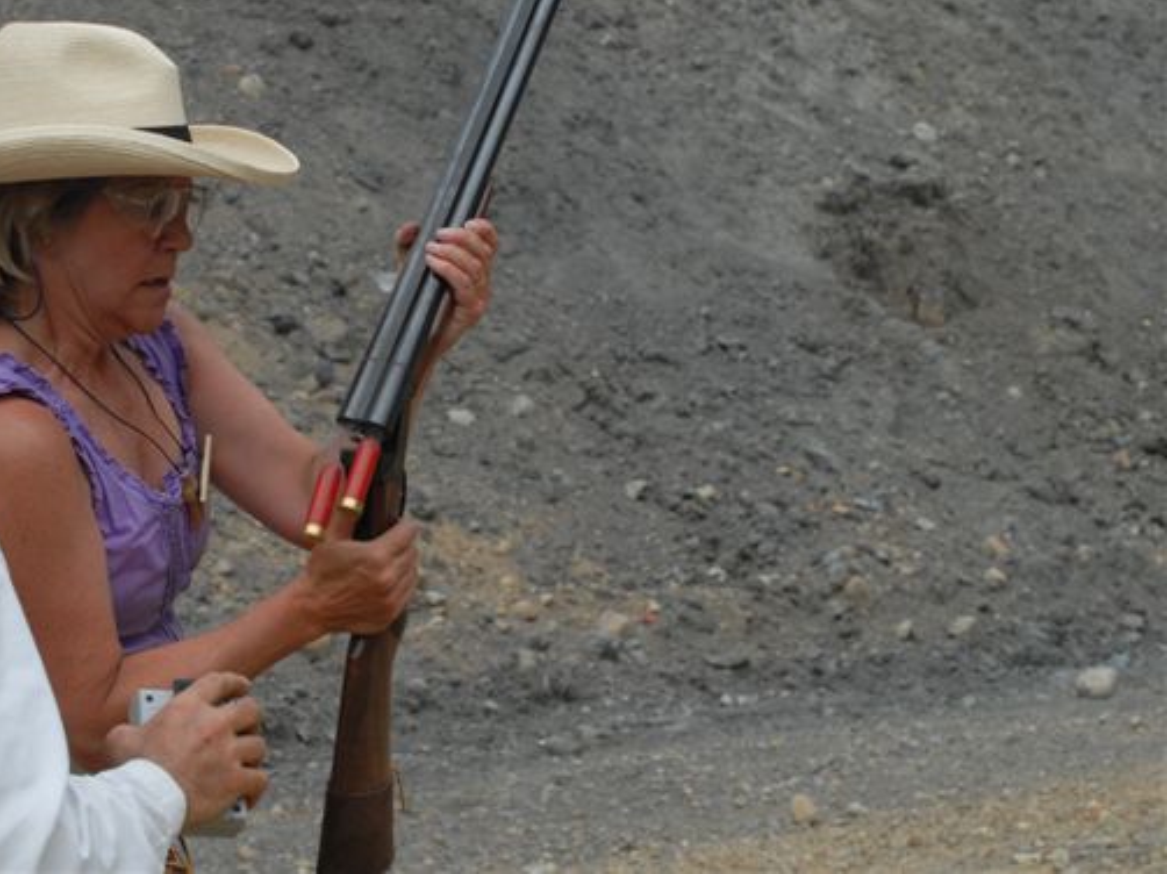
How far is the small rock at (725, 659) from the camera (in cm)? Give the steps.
Opposite edges: (704, 660), (752, 660)
True size ≈ 15.8 cm
Size in pixels = 752 − 704 = 48 px
Focal length ≈ 4770 px
Distance from the camera = focal length × true size / size in pixels = 4770 × 15.8 / 48 = 1570.1 cm
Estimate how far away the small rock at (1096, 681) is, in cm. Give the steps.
Opposite edges: (1074, 681), (1118, 681)
True size ≈ 14.5 cm
Size in pixels = 1118 − 1074 = 44 px
Distance from the camera = focal length × true size / size in pixels = 4770 × 14.5 / 44 = 1571.9 cm
